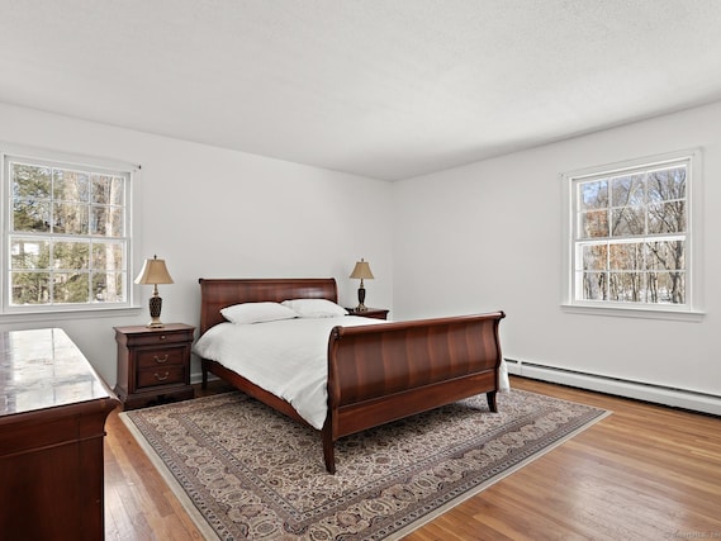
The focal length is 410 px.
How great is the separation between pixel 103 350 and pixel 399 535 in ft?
10.4

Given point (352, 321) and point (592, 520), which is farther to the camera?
point (352, 321)

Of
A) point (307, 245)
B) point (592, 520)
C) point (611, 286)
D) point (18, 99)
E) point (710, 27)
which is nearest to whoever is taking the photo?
point (592, 520)

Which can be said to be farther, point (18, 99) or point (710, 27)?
point (18, 99)

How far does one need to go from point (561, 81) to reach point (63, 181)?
416 centimetres

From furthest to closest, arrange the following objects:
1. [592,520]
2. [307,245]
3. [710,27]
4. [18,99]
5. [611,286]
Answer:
[307,245] > [611,286] > [18,99] > [710,27] > [592,520]

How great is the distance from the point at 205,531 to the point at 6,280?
2909mm

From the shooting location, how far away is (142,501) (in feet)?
6.51

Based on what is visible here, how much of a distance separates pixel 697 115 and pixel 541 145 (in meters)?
1.26

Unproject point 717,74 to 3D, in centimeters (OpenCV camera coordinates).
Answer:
(242, -133, 291)

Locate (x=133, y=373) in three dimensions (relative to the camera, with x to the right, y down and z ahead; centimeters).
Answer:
(-189, 86, 336)

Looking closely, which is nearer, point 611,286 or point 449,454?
point 449,454

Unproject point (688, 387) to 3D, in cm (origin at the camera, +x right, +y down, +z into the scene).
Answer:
(271, 97, 354)

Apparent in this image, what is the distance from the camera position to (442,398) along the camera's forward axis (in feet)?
9.79

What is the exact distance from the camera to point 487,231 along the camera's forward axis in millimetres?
4955

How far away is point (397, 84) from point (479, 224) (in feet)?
8.23

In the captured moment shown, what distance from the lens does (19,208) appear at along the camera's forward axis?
133 inches

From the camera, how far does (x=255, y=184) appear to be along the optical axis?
4667mm

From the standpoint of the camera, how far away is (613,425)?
316cm

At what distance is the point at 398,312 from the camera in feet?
19.9

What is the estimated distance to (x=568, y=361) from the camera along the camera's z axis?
425 cm

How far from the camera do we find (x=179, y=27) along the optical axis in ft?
7.32

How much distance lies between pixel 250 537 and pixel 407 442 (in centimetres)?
126
